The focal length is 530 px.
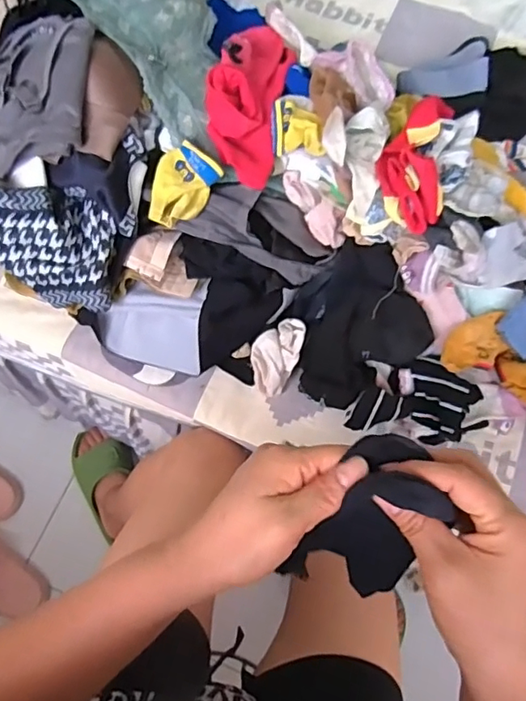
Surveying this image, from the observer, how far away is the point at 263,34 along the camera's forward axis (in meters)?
0.673

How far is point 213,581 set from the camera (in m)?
0.286

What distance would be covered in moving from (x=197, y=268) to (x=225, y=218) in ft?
0.226

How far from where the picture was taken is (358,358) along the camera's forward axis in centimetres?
60.7

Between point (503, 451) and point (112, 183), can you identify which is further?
point (503, 451)

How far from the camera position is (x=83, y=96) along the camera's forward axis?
55.5 centimetres

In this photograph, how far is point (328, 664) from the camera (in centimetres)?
53.4

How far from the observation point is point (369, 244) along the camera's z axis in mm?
605

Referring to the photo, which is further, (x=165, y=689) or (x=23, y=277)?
(x=23, y=277)

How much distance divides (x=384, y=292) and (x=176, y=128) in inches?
11.75

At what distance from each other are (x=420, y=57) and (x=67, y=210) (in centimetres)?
74.5

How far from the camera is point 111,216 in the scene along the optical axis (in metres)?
0.581

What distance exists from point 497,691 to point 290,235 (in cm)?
47.0

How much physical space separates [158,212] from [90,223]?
8.9 cm

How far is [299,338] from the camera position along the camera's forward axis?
623mm

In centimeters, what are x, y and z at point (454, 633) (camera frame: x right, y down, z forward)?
(10.0, 14.8, 27.5)

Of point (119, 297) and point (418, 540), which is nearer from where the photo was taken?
point (418, 540)

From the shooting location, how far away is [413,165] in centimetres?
53.9

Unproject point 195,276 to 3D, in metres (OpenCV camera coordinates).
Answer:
(-0.079, -0.087, 0.617)

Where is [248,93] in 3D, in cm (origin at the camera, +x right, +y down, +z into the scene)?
(-1.6, -28.4, 58.0)

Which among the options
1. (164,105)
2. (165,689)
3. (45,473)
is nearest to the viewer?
(165,689)

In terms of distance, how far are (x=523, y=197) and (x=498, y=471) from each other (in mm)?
354

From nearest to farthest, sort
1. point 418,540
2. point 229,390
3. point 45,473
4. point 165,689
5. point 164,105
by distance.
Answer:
point 418,540
point 165,689
point 164,105
point 229,390
point 45,473
